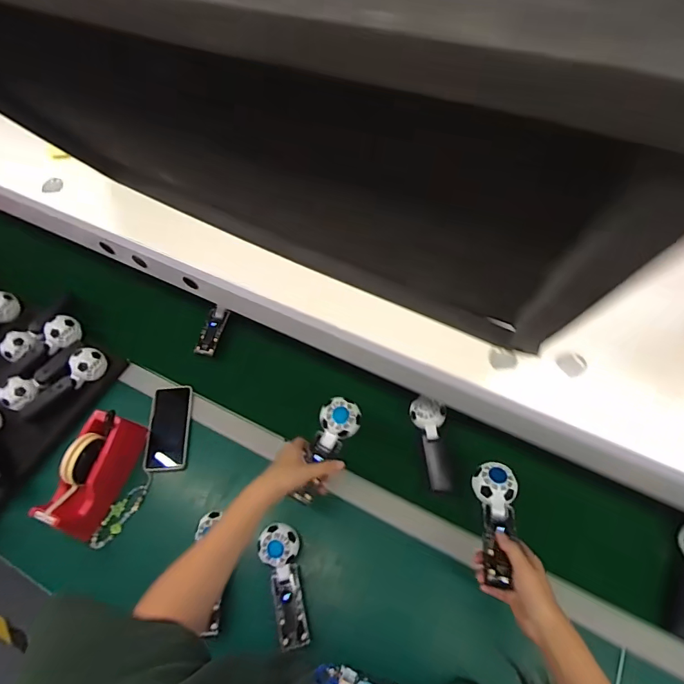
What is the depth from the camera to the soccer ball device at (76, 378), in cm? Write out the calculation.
Edges: (20, 412), (108, 358)
Actual size across the view ≈ 20.2 cm
Apparent size = sqrt((108 - 20)^2 + (412 - 358)^2) = 103 px
Focal length ≈ 440 px
Depth = focal length * actual size / apparent size = 440 * 20.2 / 103 = 86.3 cm
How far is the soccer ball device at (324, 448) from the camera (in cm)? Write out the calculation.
Edges: (342, 397), (307, 503)
Actual size across the view ≈ 17.6 cm
Apparent size = sqrt((342 - 307)^2 + (503 - 397)^2) = 112 px
Depth = focal length * actual size / apparent size = 440 * 17.6 / 112 = 69.1 cm
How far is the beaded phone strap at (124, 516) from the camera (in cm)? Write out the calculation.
Edges: (151, 473), (92, 549)
Actual size across the view ≈ 16.8 cm
Apparent size = sqrt((151 - 92)^2 + (549 - 473)^2) = 96 px
Depth = focal length * actual size / apparent size = 440 * 16.8 / 96 = 77.0 cm
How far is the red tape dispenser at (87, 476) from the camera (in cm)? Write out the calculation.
Edges: (124, 418), (56, 530)
Actual size across the view ≈ 22.3 cm
Apparent size = sqrt((124 - 56)^2 + (530 - 418)^2) = 131 px
Depth = focal length * actual size / apparent size = 440 * 22.3 / 131 = 74.9 cm
